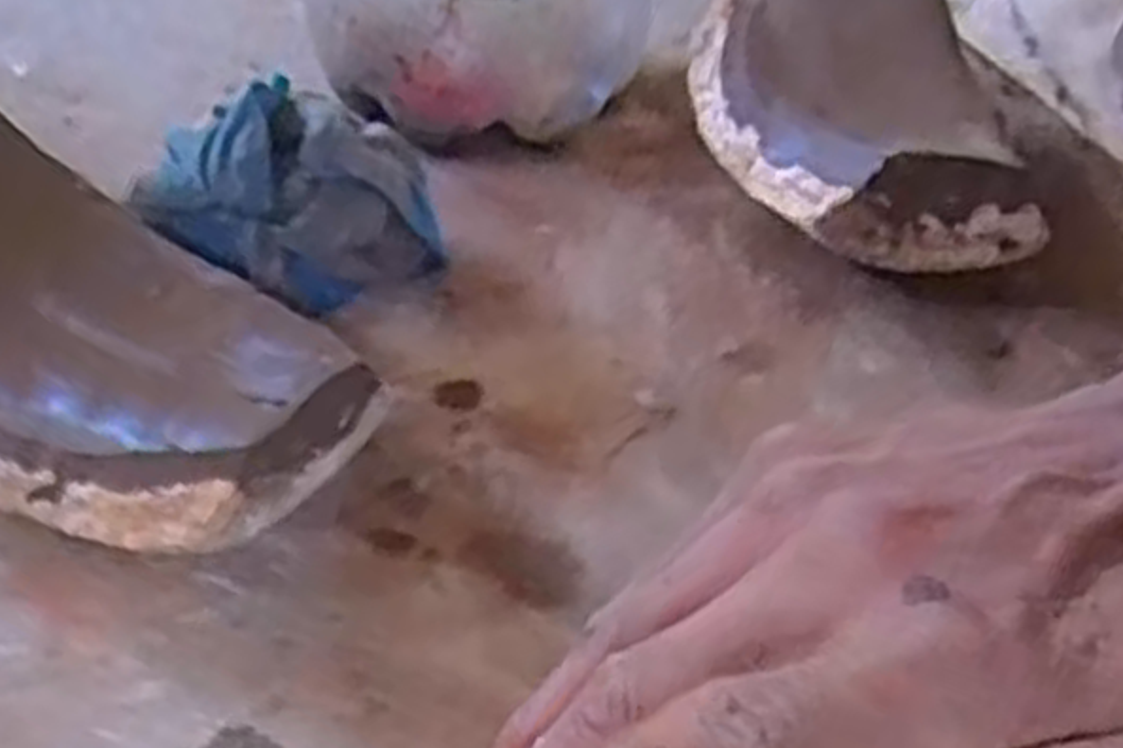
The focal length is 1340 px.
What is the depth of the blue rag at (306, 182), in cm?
78.8
